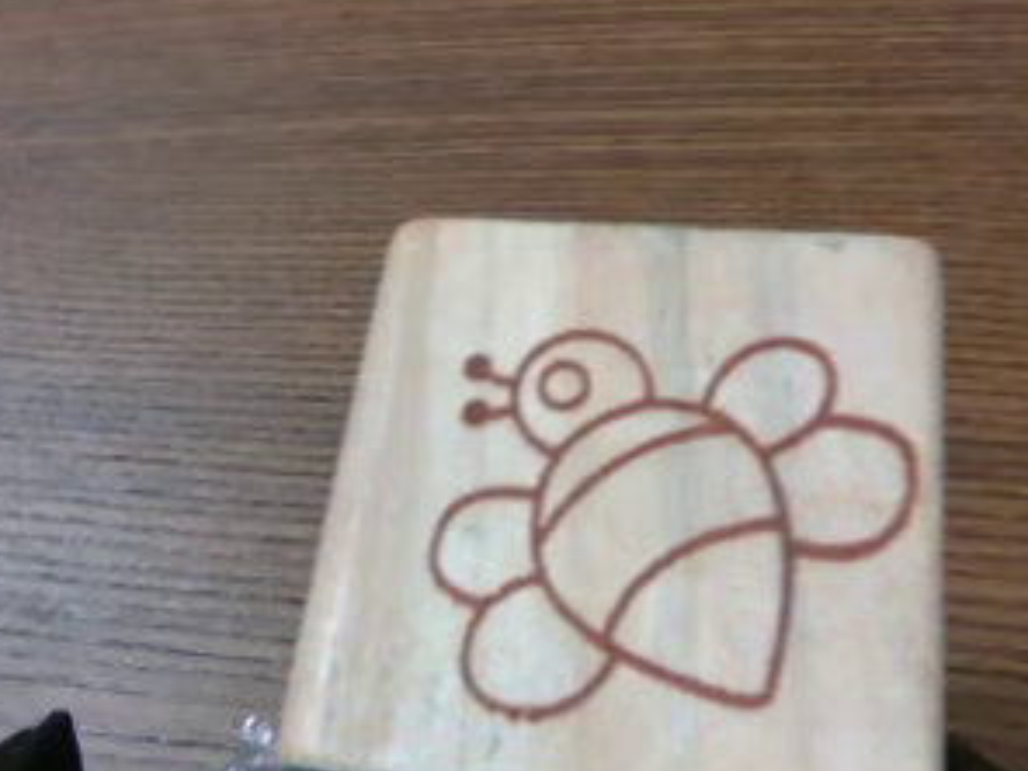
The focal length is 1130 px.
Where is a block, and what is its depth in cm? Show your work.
Pixel: (623, 640)
Endpoints: (325, 535), (939, 561)
Span in pixels = √((939 - 325)² + (561 - 535)²) = 615 px
Real span ≈ 3.1 cm
Distance = focal length · real span / span in pixels = 1130 · 3.1 / 615 = 5.7 cm
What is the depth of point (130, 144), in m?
0.194
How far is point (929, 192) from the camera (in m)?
0.162
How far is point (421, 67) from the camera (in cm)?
19.0
